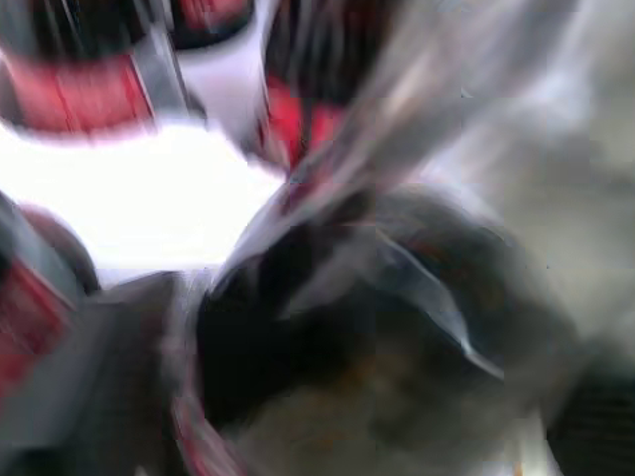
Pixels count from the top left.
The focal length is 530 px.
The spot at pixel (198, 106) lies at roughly 0.169 m from the camera.
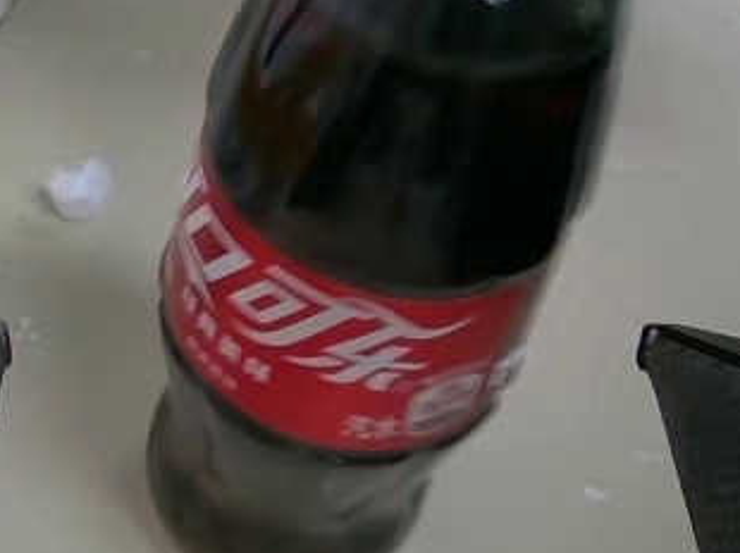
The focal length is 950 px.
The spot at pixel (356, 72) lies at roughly 0.101 m from the camera.
